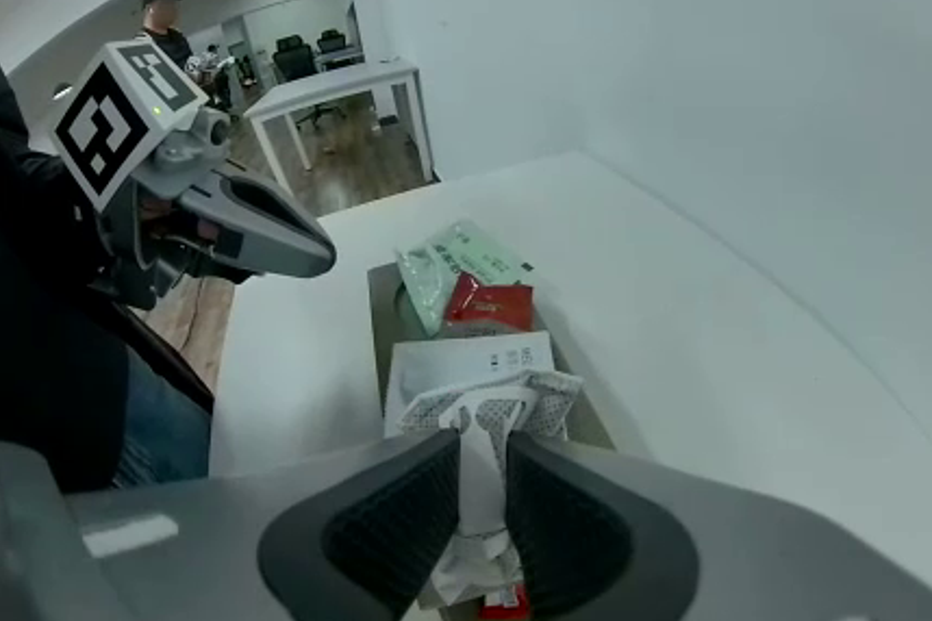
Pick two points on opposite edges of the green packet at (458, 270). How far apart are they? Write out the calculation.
Actual size ≈ 8.7 cm
Edge pixels: (409, 295), (504, 248)
Size in the image = √((504 − 409)² + (295 − 248)²) = 106 px
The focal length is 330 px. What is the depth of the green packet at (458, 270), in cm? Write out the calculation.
Distance = focal length × actual size / size in the image = 330 × 8.7 / 106 = 27.1 cm
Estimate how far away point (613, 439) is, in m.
0.222
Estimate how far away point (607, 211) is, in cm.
43.8
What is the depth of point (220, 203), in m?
0.165
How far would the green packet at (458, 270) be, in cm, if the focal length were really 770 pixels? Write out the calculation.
Distance = focal length × actual size / size in the image = 770 × 8.7 / 106 = 63.2 cm
